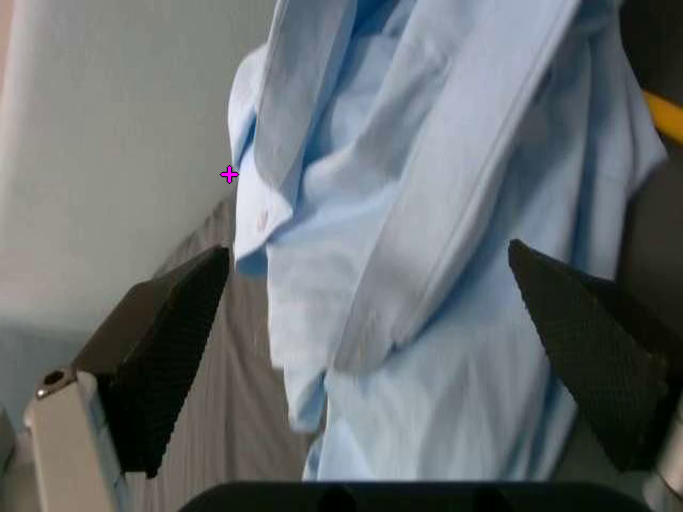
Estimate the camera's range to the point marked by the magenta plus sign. 71.4 cm
